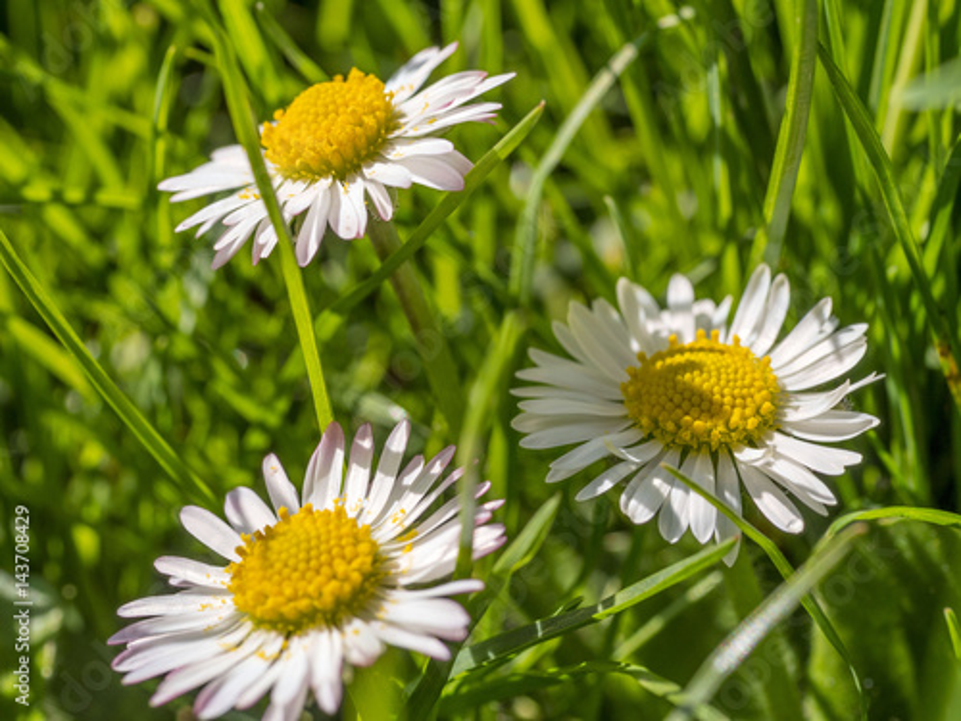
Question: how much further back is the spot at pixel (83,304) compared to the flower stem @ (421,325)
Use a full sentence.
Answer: Compared with the flower stem @ (421,325), the spot at pixel (83,304) is farther from the lens by 34 mm.

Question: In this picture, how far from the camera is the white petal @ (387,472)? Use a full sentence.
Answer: The camera is separated from the white petal @ (387,472) by 95 mm.

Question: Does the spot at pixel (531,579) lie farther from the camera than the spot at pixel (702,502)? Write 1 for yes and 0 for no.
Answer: 1

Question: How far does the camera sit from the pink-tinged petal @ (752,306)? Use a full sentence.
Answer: The range from the camera to the pink-tinged petal @ (752,306) is 105 mm.

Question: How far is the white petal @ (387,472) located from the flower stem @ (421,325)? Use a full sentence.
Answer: As the crow flies, the white petal @ (387,472) to the flower stem @ (421,325) is 15 mm.

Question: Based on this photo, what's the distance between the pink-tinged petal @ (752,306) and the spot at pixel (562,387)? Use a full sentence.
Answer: The 3D distance between the pink-tinged petal @ (752,306) and the spot at pixel (562,387) comes to 14 mm.

